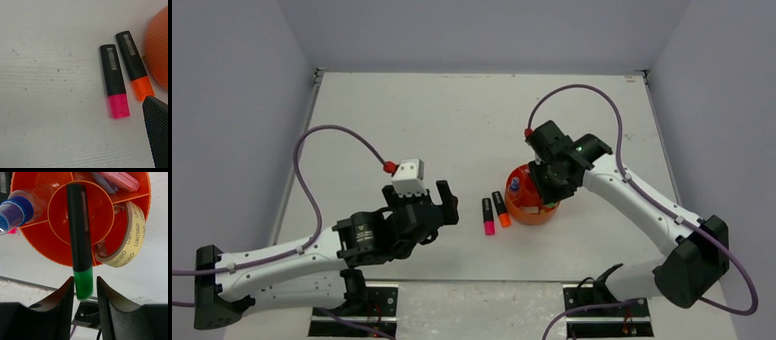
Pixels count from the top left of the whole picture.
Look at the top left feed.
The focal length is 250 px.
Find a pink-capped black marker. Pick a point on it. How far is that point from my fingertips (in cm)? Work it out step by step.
Where the fingertips would meet: at (65, 115), depth ≈ 14.8 cm
Pink-capped black marker: at (114, 80), depth ≈ 34.4 cm
Ahead = object depth - fingertip depth = 34.4 - 14.8 = 19.6 cm
Right of the fingertips ≈ 5.7 cm
Down from the fingertips ≈ -1.6 cm
Total distance = √(ahead² + right² + down²) = √(19.6² + 5.7² + (-1.6)²) = 20.5 cm
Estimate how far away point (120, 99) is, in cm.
34.1
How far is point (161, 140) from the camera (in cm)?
12.0
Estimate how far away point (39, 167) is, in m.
0.308
